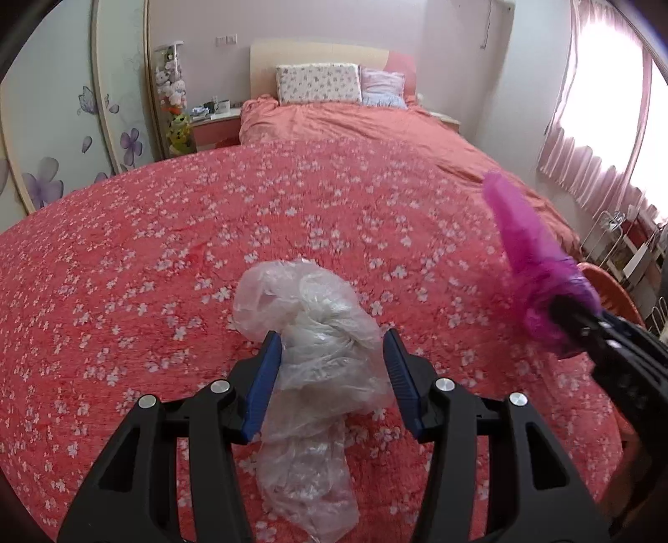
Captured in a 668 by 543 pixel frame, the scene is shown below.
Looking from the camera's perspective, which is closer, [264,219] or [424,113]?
[264,219]

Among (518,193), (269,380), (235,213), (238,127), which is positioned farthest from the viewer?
(238,127)

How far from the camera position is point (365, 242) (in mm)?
215

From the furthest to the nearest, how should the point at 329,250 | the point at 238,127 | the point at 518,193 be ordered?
the point at 238,127 → the point at 329,250 → the point at 518,193

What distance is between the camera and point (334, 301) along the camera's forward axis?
0.129 metres

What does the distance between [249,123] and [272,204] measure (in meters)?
1.507

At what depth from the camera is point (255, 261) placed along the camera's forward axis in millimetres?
190

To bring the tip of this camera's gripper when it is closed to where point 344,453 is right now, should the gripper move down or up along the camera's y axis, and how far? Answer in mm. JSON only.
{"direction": "down", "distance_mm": 54}

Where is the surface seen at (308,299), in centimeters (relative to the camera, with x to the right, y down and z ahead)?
(-1.2, 1.3, 12.8)

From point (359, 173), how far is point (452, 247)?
0.151 metres

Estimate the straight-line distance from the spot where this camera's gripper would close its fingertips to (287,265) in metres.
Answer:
0.050

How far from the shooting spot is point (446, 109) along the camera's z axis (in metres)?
2.260

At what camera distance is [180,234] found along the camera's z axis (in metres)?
0.207

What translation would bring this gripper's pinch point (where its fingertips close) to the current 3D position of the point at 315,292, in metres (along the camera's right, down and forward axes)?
(-0.009, -0.025, 0.002)

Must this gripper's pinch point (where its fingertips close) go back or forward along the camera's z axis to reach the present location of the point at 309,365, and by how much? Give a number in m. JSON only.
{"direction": "back", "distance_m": 0.022}

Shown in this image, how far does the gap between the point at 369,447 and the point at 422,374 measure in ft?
0.202

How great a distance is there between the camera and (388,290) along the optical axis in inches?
7.17

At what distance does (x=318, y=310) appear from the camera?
0.405 feet

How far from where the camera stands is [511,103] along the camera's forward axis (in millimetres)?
1877

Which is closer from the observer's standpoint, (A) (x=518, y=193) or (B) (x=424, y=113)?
(A) (x=518, y=193)

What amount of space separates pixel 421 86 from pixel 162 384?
115.02 inches

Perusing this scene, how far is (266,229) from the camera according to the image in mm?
218

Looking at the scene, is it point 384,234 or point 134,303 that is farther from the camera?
point 384,234

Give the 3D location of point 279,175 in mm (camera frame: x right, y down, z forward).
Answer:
(-65, -117, 290)

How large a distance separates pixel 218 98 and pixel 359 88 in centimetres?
119.8

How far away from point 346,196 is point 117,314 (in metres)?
0.241

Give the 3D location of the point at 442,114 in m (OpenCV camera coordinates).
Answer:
(1.217, -1.767, 2.289)
